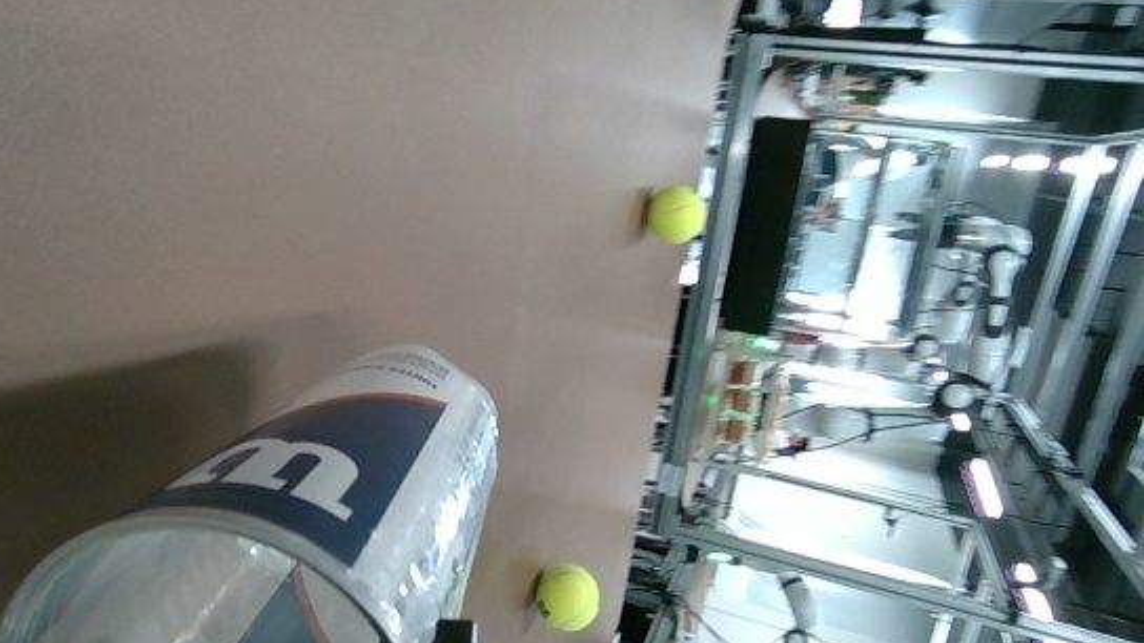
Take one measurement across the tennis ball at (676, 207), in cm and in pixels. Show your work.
Actual size: about 6.6 cm
Opposite edges: (676, 185), (676, 242)
Size in pixels = 242 - 185 = 57 px
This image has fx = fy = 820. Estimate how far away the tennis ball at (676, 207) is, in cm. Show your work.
Distance = focal length * actual size / size in pixels = 820 * 6.6 / 57 = 94.9 cm
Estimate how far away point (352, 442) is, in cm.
18.5
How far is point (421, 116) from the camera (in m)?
0.408
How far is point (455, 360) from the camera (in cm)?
51.3
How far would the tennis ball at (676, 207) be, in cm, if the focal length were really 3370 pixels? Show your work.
Distance = focal length * actual size / size in pixels = 3370 * 6.6 / 57 = 390.2 cm
